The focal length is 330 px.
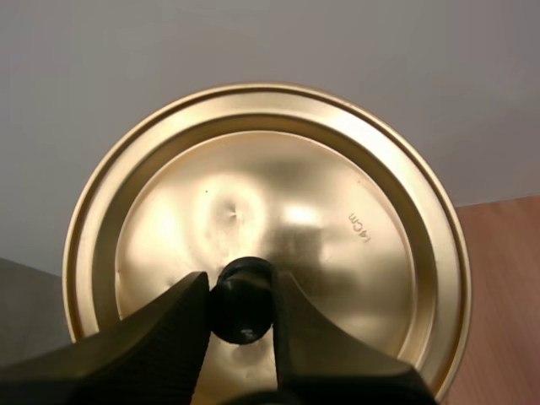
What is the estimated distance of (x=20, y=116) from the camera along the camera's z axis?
33.5 cm

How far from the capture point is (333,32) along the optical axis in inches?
11.39

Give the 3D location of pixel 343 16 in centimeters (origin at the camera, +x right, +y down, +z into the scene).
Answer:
(5.8, -15.9, 28.0)

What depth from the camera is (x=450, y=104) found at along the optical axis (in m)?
0.338

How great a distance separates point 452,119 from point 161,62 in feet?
1.005

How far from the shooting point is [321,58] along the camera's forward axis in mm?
305

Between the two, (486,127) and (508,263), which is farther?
(508,263)

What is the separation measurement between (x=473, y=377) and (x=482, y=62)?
35.8 cm

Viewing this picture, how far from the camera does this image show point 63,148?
364mm

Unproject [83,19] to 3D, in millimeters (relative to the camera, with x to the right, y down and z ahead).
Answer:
(-165, -157, 280)

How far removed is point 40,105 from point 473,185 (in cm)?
53.5

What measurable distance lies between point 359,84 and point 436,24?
0.080m

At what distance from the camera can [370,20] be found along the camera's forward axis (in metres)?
0.282

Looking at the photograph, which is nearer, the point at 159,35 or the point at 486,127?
the point at 159,35

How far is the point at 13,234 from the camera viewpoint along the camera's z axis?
1.550 feet

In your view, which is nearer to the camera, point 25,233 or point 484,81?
point 484,81

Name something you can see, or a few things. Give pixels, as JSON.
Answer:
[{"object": "black knob", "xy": [242, 289]}, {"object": "lid", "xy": [337, 245]}]

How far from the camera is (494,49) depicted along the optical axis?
29.5 cm
